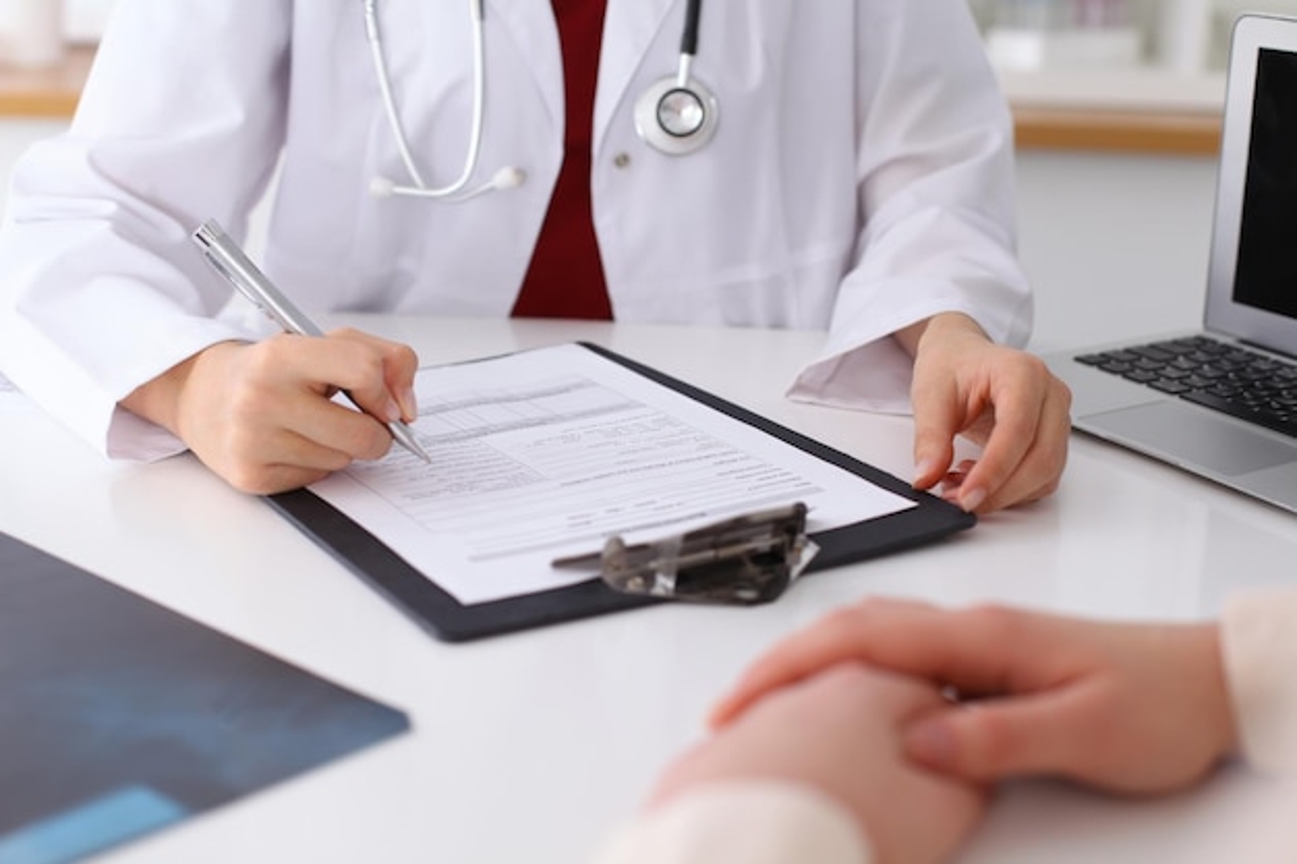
Is the stethoscope chest piece at (676, 117) more than 0.8 inches in width? True or false? -> true
Estimate the real-world distance between the black clipboard at (591, 591) and the clipboard clip at (711, 560). Measure in inches. -> ~2.0 inches
bigger one? the clipboard clip at (711, 560) vs the black clipboard at (591, 591) -> the black clipboard
Report the point-to-point distance between the stethoscope chest piece at (676, 117) and the silver pen at (274, 305). Measure in inches. -> ~15.3 inches
How long is the paper form at (572, 473) please in inches? -> ~10.8 inches
